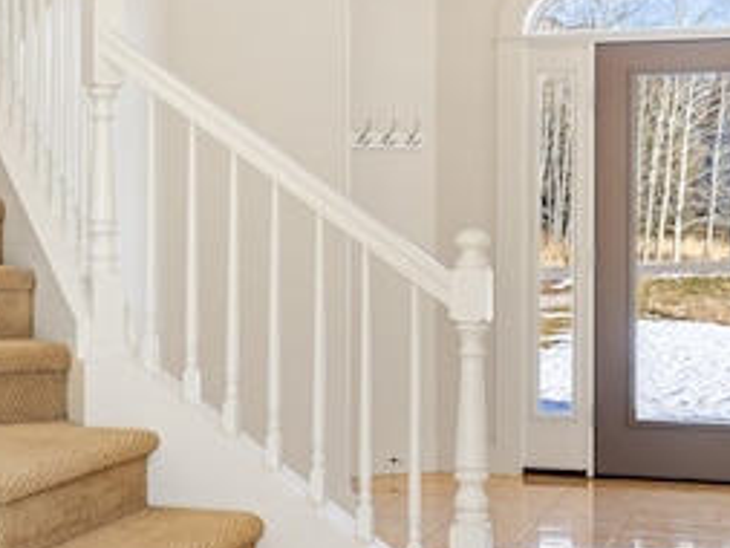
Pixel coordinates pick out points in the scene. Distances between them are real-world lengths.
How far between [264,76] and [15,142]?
212 cm

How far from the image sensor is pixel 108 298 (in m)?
4.00

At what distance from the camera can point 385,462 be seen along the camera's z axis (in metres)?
7.79

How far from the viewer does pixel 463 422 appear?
3785 mm

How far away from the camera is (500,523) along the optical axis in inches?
269

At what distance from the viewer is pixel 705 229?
310 inches

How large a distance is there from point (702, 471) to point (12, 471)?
17.0 ft

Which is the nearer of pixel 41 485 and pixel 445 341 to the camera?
pixel 41 485

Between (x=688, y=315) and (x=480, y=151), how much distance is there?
1.25 m

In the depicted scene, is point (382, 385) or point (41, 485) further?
point (382, 385)

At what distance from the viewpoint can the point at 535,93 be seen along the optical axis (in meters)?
8.01

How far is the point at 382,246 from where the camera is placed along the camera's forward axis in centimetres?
385

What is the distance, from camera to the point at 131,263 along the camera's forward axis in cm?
577

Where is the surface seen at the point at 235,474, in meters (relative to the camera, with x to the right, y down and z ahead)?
(-0.31, 0.48, 3.91)

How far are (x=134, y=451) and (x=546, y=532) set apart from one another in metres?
3.17

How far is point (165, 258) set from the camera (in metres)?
6.17

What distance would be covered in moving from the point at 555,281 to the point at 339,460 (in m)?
1.91

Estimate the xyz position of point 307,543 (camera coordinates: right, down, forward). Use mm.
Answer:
(-138, 632, 3869)

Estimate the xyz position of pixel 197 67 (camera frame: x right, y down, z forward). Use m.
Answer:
(-0.67, -0.83, 6.49)

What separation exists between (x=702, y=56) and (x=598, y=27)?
0.50 meters
